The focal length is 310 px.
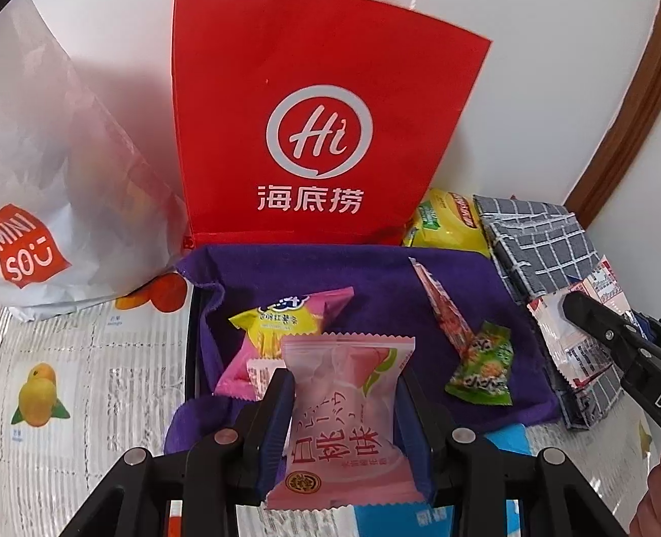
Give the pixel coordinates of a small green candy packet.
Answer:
(482, 371)

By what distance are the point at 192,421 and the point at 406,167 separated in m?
0.267

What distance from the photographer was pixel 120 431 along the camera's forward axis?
18.8 centimetres

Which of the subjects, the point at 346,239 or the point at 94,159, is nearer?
the point at 94,159

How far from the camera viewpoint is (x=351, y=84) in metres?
0.201

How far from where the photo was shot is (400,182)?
0.278m

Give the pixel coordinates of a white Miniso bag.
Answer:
(19, 188)

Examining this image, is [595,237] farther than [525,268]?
Yes

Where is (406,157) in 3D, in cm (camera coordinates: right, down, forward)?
(6.5, -9.8, 25.6)

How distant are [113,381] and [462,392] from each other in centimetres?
32.1

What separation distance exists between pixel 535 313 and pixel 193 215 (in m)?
0.283

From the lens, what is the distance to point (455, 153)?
1.310 ft

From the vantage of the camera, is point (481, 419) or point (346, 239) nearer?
point (481, 419)

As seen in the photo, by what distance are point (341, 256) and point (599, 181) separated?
0.563 meters

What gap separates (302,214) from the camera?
0.950 ft

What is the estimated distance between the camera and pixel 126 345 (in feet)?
0.787

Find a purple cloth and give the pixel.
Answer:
[379,274]

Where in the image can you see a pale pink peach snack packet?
(343, 417)

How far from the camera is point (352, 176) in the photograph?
0.870 ft

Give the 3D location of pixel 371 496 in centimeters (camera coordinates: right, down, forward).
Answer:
(1.3, 7.4, 8.2)

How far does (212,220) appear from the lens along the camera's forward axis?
274 millimetres

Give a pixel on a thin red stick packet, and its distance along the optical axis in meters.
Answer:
(443,308), 0.307 meters

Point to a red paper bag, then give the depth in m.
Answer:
(318, 122), 0.223 m
